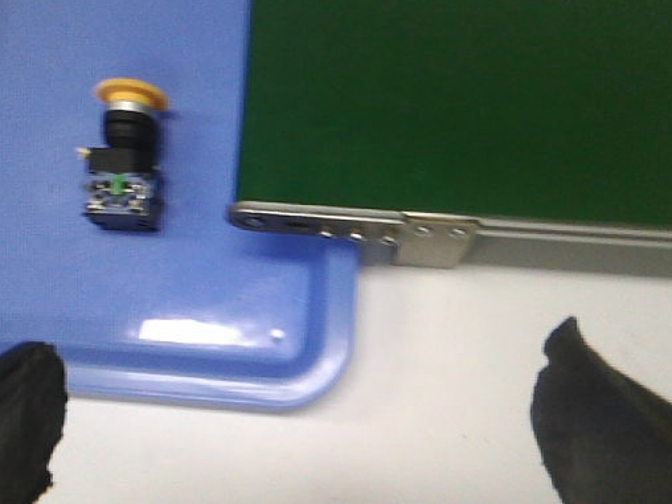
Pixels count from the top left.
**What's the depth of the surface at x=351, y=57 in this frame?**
0.312 m

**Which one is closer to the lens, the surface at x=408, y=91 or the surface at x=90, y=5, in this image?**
The surface at x=408, y=91

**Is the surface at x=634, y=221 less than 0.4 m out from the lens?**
Yes

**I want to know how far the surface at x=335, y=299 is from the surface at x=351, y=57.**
0.118 m

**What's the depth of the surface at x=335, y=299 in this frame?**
0.321 m

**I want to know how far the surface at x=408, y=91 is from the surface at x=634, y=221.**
0.115 m

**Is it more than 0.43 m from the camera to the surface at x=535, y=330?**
No

